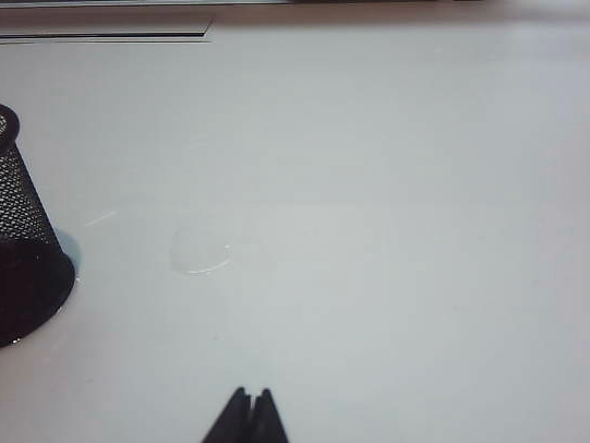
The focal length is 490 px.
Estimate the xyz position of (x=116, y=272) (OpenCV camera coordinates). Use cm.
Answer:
(-10.6, 3.0, 29.7)

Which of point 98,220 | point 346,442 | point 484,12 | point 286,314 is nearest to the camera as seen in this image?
point 346,442

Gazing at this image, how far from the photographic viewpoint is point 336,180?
36.2 cm

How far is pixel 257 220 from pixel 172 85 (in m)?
0.24

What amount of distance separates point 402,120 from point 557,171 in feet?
0.43

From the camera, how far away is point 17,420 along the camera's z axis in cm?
22.5

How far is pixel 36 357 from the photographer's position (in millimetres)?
252

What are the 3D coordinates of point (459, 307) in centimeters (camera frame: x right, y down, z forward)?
(8.8, 4.6, 26.5)

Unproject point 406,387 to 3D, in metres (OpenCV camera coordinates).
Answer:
(0.051, 0.077, 0.229)

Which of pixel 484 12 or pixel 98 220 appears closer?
pixel 98 220

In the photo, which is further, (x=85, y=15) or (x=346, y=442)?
(x=85, y=15)

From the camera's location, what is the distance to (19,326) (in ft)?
0.86

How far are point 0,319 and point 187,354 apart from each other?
0.10 m

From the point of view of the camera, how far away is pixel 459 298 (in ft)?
0.89

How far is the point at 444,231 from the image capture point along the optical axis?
313mm

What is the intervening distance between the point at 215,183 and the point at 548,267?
0.23m

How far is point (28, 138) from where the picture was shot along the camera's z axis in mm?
429

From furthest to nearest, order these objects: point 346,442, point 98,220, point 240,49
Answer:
point 240,49 → point 98,220 → point 346,442

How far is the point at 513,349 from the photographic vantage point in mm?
244

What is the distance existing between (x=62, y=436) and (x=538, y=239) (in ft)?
0.91

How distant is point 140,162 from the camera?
39.3 cm

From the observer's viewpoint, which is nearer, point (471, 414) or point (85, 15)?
point (471, 414)

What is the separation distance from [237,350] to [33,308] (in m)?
0.11
